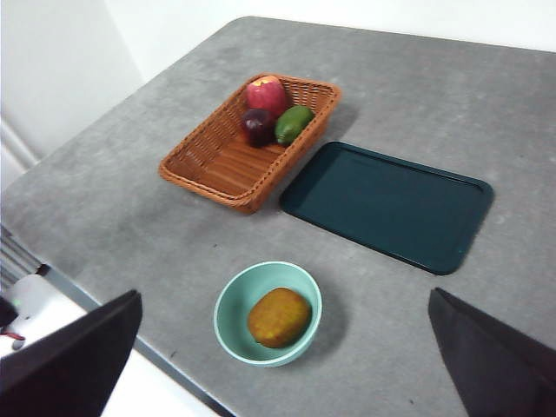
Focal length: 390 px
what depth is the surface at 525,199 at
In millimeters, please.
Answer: Approximately 516 mm.
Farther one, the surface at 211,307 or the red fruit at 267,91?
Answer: The more distant is the red fruit at 267,91.
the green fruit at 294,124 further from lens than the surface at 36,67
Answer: No
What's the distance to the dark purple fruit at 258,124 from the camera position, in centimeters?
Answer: The camera is 63.6 cm from the dark purple fruit at 258,124.
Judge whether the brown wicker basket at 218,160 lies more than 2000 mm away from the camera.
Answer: No
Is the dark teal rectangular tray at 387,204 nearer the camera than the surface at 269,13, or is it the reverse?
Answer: The closer one is the dark teal rectangular tray at 387,204.
